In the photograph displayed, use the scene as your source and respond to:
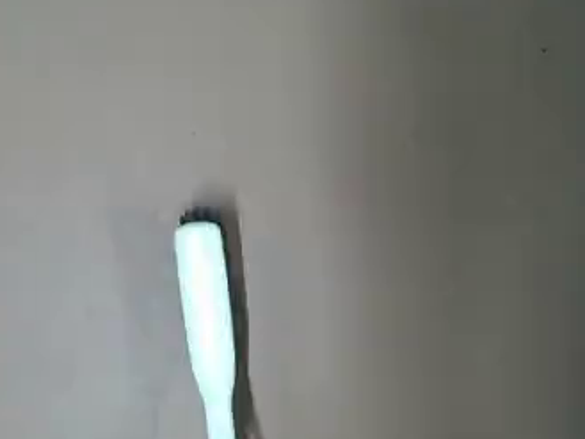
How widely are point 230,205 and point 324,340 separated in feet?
0.484

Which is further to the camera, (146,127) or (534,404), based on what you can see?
(534,404)

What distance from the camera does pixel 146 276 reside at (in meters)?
0.605

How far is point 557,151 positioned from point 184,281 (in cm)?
33.6

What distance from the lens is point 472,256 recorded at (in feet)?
2.044

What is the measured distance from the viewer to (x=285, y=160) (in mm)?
606

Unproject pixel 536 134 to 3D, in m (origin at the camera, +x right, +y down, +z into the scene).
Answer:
(0.204, -0.070, 0.619)

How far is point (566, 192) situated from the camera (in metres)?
0.624

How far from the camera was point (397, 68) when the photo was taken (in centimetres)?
60.7

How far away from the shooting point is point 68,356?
60.5 centimetres

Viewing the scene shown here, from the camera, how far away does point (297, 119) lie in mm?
604

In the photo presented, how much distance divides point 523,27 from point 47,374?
51.0cm

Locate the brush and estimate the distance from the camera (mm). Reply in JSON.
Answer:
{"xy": [208, 374], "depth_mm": 561}

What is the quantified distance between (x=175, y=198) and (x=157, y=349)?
0.137 meters

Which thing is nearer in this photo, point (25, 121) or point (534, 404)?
point (25, 121)

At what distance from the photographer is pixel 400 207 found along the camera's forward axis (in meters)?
0.616

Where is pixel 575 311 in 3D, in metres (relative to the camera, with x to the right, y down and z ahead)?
(0.250, 0.084, 0.633)
